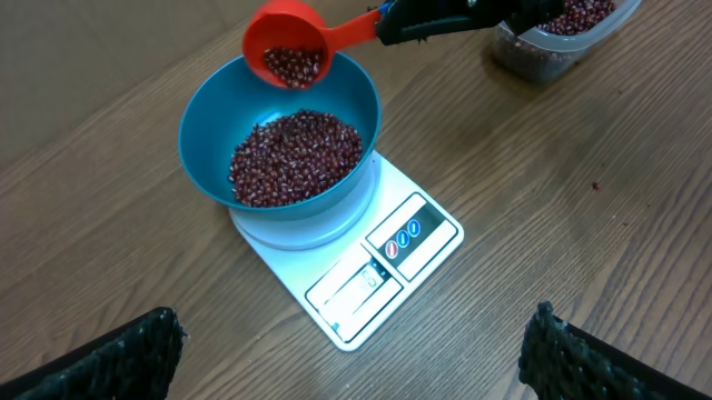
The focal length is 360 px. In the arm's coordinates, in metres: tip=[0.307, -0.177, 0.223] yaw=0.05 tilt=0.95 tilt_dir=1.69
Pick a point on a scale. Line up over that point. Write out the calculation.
Scale: pixel (383, 272)
Spot straight below the gripper: (382, 372)
Gap right in the image ≈ 0.004 m
Gap up in the image ≈ 0.079 m
Image right, in the arm's axes = (cos(yaw), sin(yaw)) = (cos(0.05), sin(0.05)) = (0.999, 0.050)
Image up, in the arm's axes = (-sin(yaw), cos(yaw)) = (-0.050, 0.999)
Move = gap right · image right + gap up · image up = 0.004 · (0.999, 0.050) + 0.079 · (-0.050, 0.999) = (0.000, 0.079) m
New position = tip + move = (0.307, -0.177) + (0.000, 0.079) = (0.307, -0.098) m
Length of the move = √(0.000² + 0.079²) = 0.079 m
Lined up before the move (within 0.02 m)? 0.079 ≥ 0.02, so no
